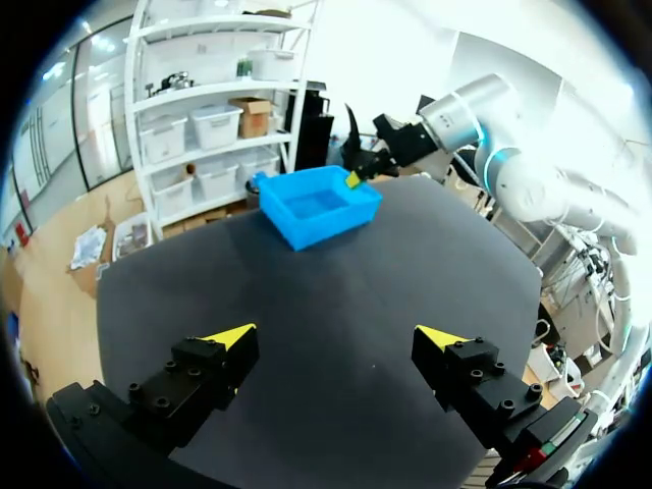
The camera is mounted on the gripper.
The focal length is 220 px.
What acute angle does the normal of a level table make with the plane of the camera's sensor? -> 43 degrees
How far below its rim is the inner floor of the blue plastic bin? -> 6.8 centimeters
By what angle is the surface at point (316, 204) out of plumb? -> 87 degrees
